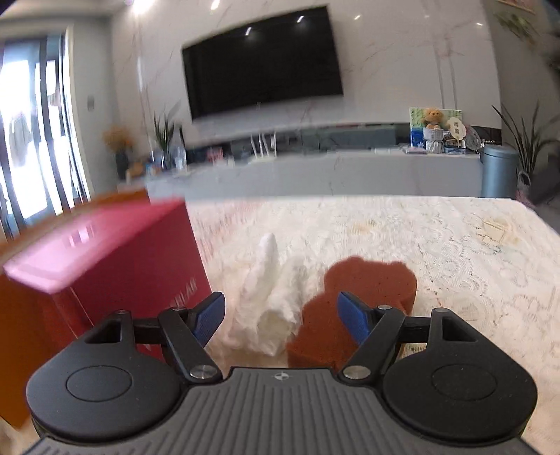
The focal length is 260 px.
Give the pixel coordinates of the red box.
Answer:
(105, 266)

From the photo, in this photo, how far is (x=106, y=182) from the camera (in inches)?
89.73

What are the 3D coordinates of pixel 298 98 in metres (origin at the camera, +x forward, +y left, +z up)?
(1.552, -0.114, 0.894)

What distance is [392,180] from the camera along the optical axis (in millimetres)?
1448

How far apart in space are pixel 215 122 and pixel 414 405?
7.057 ft

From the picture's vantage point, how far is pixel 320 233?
0.369 metres

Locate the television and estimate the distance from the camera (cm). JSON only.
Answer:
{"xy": [263, 61], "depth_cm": 149.3}

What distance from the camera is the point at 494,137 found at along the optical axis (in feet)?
4.164

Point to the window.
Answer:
(21, 133)

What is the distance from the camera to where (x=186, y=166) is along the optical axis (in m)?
2.087

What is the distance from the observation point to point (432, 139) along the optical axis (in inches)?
53.19

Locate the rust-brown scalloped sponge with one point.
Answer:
[364, 298]

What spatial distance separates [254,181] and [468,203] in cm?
149.8

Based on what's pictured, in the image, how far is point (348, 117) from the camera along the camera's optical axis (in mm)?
1596

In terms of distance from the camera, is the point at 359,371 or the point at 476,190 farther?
the point at 476,190

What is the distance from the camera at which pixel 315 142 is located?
175.3 centimetres

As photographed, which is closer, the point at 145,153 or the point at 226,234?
the point at 226,234

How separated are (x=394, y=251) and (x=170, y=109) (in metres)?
2.301

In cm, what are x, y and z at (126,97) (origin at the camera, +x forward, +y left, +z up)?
(206.0, 158.4, 140.4)

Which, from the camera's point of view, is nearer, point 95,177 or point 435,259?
point 435,259

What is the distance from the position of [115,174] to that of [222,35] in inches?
70.81
